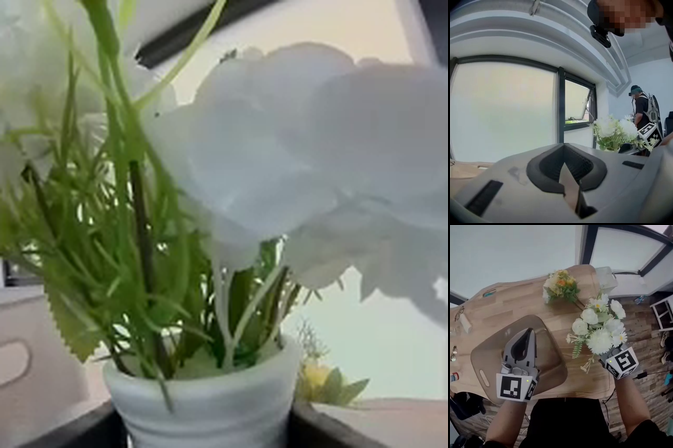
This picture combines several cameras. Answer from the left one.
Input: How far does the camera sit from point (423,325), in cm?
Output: 68.1 centimetres or so.
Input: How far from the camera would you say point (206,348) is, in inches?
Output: Maybe 3.1 inches.
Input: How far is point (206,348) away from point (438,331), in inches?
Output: 31.9 inches
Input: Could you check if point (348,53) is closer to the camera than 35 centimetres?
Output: No.
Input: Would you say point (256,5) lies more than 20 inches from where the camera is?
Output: Yes.
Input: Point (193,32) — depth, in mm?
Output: Around 988 millimetres.
